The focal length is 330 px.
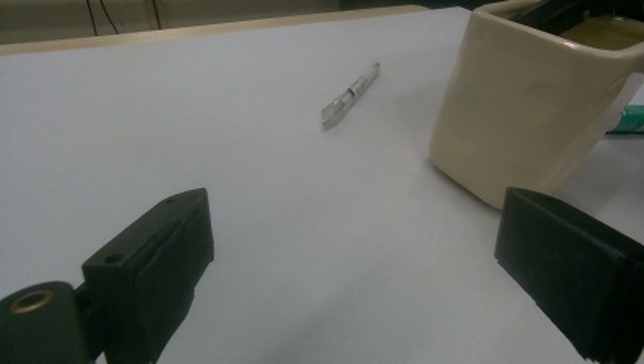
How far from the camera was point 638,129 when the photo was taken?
0.308 metres

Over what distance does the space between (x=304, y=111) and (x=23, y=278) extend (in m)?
0.215

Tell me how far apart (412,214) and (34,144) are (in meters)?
0.260

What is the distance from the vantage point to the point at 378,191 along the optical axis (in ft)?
0.726

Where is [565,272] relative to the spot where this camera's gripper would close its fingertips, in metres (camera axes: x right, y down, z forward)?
(0.041, 0.013, -0.044)

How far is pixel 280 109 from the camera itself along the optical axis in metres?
0.288

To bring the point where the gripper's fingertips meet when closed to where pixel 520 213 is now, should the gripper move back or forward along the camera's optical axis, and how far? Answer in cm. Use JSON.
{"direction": "back", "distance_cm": 3.0}

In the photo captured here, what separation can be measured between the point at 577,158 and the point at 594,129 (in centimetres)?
2.8

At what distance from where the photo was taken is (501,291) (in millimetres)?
173

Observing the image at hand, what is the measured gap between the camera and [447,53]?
43.2 centimetres

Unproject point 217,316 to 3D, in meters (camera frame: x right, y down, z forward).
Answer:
(-0.047, 0.062, 0.150)

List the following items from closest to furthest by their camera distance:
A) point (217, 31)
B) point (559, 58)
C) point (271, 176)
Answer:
point (559, 58)
point (271, 176)
point (217, 31)

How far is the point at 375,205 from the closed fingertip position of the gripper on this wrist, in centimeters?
10.3

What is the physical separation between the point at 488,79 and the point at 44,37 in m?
1.489

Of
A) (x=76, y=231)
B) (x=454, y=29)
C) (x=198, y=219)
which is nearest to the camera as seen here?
(x=198, y=219)

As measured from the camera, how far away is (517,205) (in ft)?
0.274

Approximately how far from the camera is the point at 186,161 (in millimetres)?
227

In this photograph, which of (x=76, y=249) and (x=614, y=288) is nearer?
(x=614, y=288)

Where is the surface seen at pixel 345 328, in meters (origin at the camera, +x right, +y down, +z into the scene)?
(0.011, 0.068, 0.151)

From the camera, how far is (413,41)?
458 mm

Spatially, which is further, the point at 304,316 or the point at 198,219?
the point at 304,316

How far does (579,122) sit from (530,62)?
0.125 feet

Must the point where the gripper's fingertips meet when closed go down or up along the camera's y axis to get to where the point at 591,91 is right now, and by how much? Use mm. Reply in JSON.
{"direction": "up", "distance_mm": 48}

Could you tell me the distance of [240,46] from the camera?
38.6 cm

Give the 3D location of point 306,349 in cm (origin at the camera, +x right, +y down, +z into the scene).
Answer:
(-0.6, 7.4, 14.3)

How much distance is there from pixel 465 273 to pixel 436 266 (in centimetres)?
1.6
